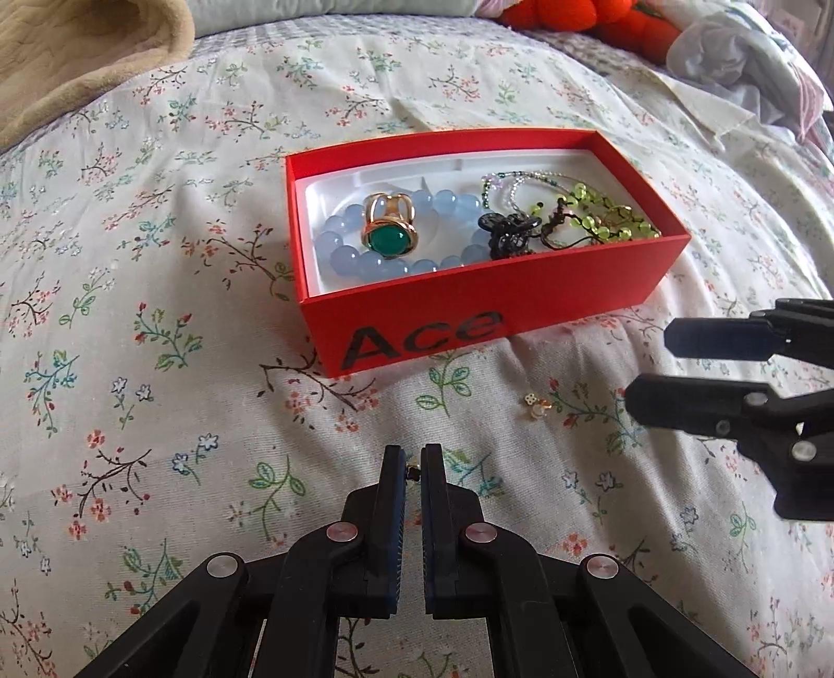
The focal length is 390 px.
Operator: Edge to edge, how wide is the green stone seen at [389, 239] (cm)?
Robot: Roughly 1.6 cm.
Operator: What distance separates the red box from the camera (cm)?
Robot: The depth is 14.0 cm.
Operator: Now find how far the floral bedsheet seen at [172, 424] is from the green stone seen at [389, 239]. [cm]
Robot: roughly 12.2 cm
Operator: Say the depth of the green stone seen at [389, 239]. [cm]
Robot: Estimated at 14.8 cm.
